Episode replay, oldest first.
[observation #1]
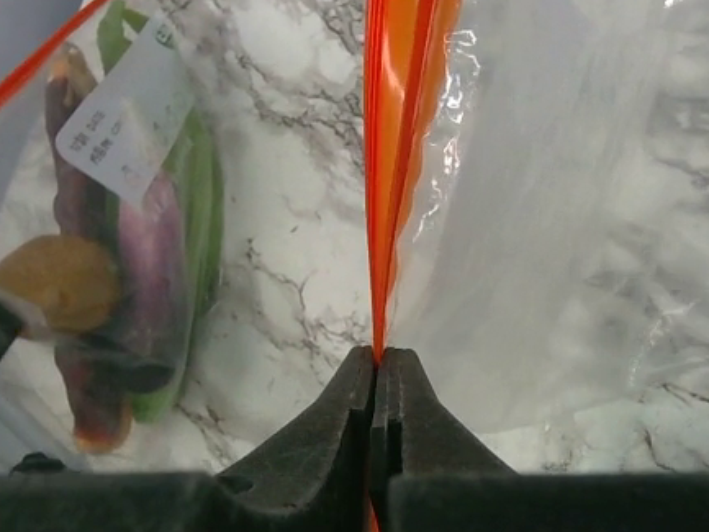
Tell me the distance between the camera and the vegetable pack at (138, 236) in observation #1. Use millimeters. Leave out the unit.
376

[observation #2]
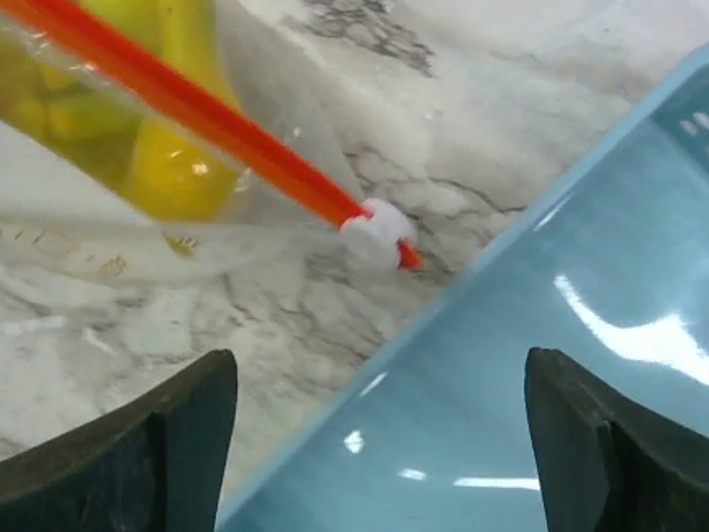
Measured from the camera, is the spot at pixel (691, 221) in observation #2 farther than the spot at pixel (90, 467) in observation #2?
yes

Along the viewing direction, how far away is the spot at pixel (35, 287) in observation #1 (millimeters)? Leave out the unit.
346

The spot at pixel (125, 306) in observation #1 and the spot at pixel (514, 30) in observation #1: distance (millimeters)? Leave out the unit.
274

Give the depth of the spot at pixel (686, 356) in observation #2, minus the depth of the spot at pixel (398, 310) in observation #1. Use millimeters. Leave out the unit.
-106

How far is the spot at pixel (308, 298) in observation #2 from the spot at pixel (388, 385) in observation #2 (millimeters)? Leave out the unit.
56

